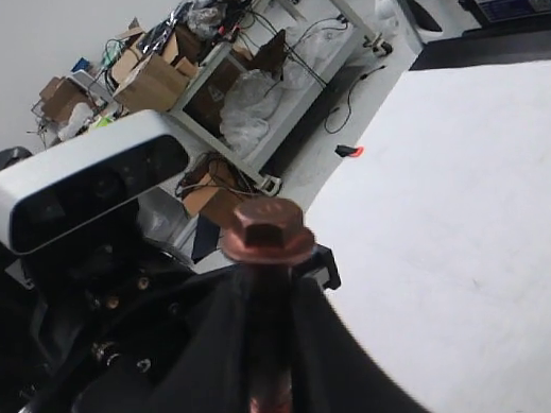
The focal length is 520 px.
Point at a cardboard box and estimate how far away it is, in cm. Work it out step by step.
Pixel: (61, 95)
Opposite edges: (42, 109), (80, 88)
Span in the image = √((80 − 42)² + (109 − 88)²) = 43 px
True span ≈ 32.5 cm
Depth = focal length × true span ÷ span in the image = 520 × 32.5 ÷ 43 = 393.0 cm
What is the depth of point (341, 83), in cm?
314.4
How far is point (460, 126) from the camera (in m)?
0.682
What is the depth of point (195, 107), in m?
3.204
